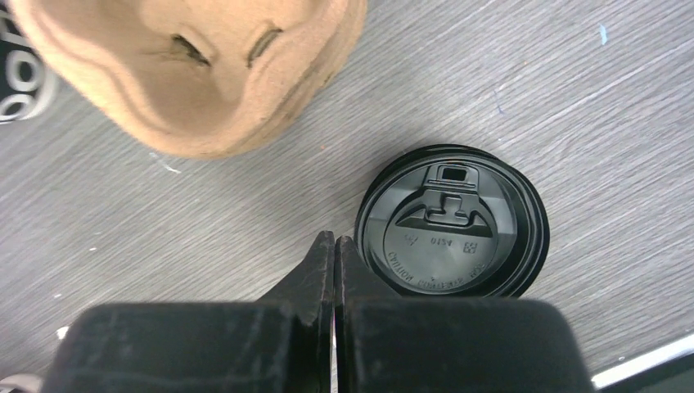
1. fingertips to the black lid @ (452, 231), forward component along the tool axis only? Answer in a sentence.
Only counting the approach direction, the black lid @ (452, 231) is forward of the fingertip plane by 2.5 centimetres.
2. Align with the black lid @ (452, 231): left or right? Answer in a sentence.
Horizontally, the black lid @ (452, 231) is offset from the gripper to the right.
